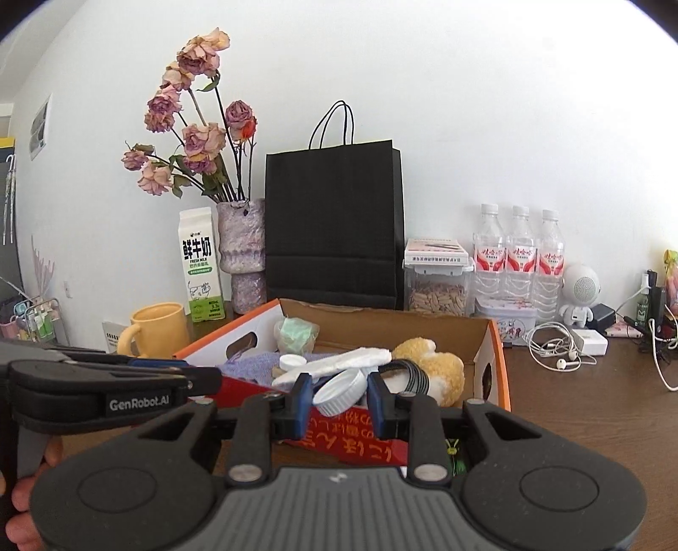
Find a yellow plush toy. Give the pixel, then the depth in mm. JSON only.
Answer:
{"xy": [437, 365], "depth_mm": 310}

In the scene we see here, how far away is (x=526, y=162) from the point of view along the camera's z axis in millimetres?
485

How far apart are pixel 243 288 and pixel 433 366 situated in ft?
1.503

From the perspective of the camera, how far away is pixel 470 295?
54.1 centimetres

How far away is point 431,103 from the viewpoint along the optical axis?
20.12 inches

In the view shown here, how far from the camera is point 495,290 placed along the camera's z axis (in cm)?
53.3

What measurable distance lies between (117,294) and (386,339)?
1.073 meters

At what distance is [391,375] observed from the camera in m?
0.309

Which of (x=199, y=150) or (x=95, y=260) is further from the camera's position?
(x=95, y=260)

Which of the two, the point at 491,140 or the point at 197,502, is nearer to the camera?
the point at 197,502

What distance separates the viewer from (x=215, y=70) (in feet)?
1.196

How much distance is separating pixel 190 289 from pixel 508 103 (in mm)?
750

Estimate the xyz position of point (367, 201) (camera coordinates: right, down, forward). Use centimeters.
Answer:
(4.6, -17.3, 50.4)

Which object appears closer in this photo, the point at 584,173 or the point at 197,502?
the point at 197,502

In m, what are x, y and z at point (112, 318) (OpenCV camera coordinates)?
(-0.934, 0.053, 1.051)

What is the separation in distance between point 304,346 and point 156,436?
36.3cm

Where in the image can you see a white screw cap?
[340, 392]

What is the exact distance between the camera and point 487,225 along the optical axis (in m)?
0.525

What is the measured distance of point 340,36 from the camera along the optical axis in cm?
51.4
